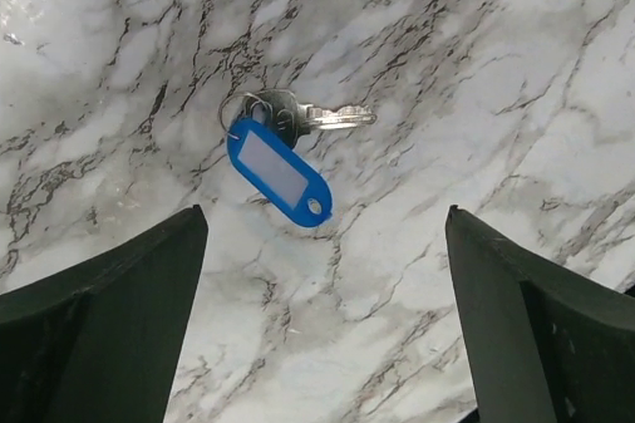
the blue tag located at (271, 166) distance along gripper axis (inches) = 1
